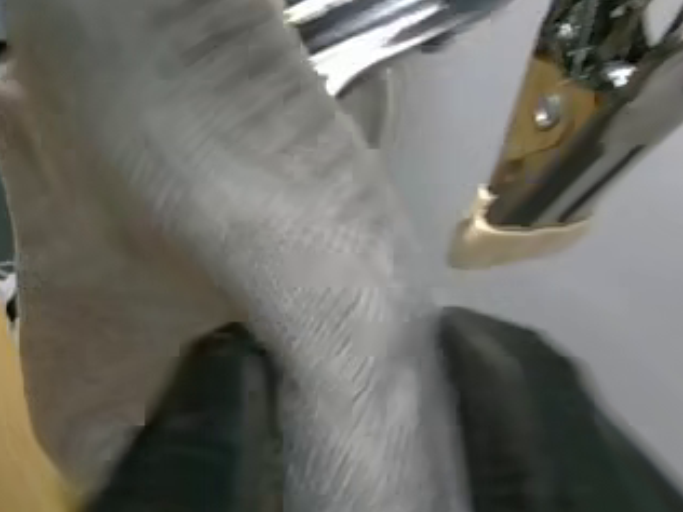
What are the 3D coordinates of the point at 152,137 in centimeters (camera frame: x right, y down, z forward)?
(-2.1, -1.3, 9.4)

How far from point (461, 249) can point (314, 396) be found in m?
0.059

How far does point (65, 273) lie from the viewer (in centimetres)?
11.9

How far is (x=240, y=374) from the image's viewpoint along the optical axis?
0.083 metres

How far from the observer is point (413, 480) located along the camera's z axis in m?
0.084

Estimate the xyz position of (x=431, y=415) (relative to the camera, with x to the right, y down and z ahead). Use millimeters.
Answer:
(9, 16, 87)

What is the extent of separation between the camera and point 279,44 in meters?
0.097

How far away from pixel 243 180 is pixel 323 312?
0.057ft

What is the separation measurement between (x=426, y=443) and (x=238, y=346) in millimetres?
21

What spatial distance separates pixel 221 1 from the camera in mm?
95

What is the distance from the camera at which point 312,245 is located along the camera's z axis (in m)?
0.092

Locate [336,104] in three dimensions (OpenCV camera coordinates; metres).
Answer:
(-0.001, -0.018, 0.102)

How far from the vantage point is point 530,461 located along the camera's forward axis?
2.91 inches

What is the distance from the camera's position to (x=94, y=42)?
0.093 meters

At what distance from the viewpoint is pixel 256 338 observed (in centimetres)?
8.9

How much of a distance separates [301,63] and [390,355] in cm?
3.5

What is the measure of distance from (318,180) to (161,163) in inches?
0.70
